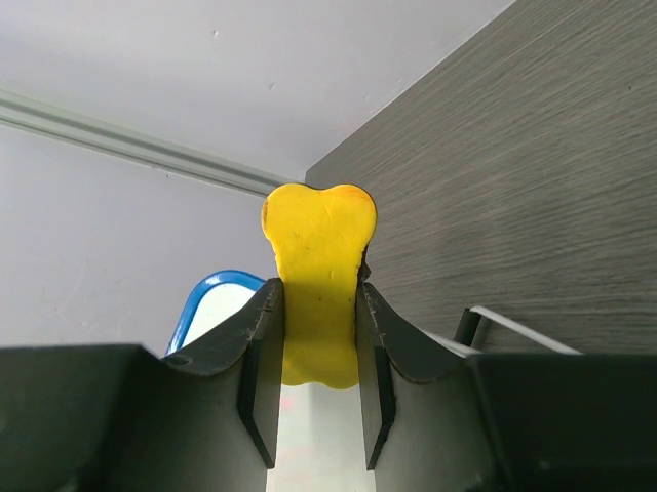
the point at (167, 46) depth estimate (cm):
32.5
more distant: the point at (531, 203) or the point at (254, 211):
point at (254, 211)
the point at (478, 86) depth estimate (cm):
28.2
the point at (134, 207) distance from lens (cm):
52.9
